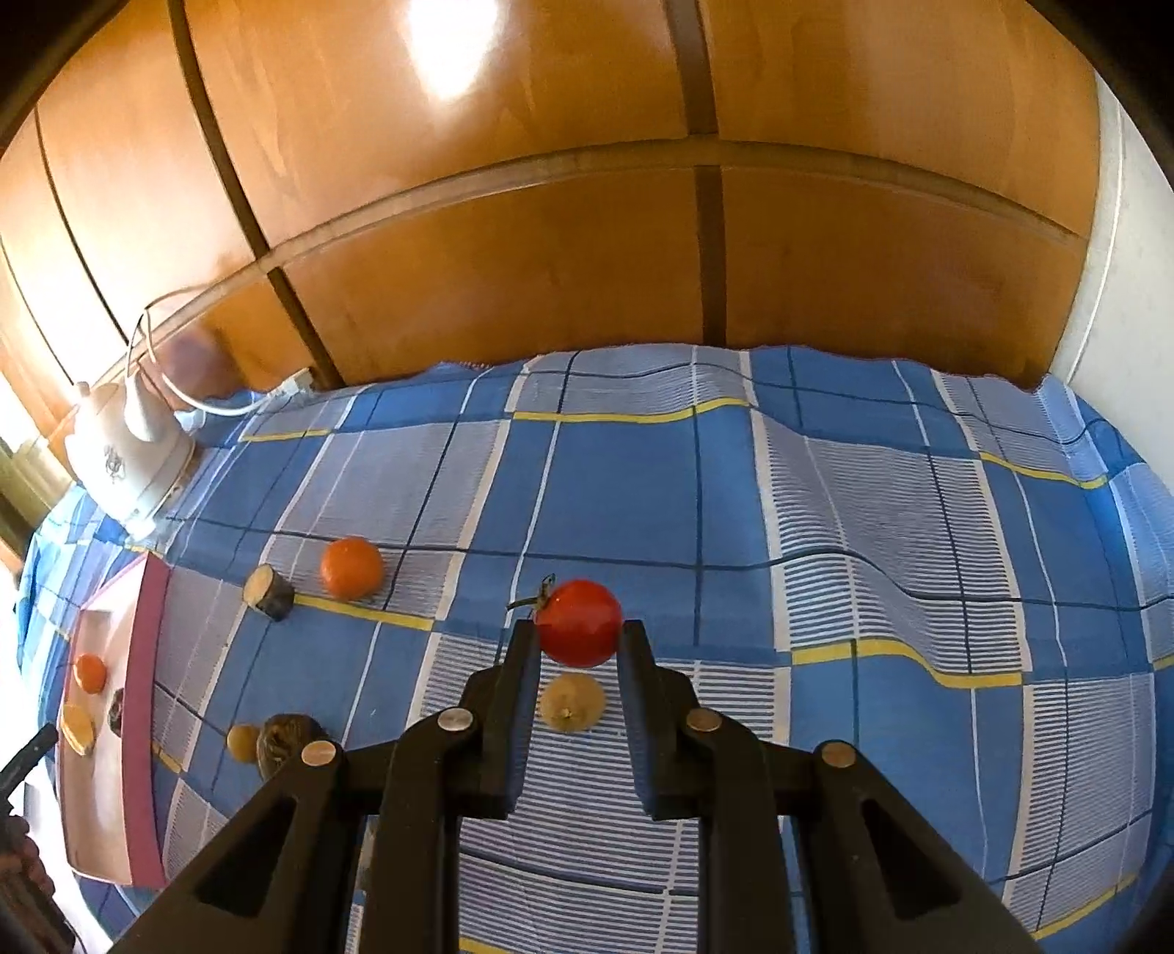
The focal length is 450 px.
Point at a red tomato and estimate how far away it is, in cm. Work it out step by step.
Location: (580, 621)
Endpoints: (554, 658), (608, 590)
Size in pixels = sqrt((608 - 554)^2 + (658 - 590)^2) = 87 px
True size: about 2.5 cm
Depth = focal length * true size / size in pixels = 450 * 2.5 / 87 = 12.9 cm
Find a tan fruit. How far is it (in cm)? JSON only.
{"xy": [572, 704], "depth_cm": 17.0}
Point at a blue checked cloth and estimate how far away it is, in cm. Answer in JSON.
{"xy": [919, 564], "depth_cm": 19.2}
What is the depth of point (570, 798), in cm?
16.2
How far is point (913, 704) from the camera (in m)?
0.13
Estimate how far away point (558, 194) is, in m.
0.26
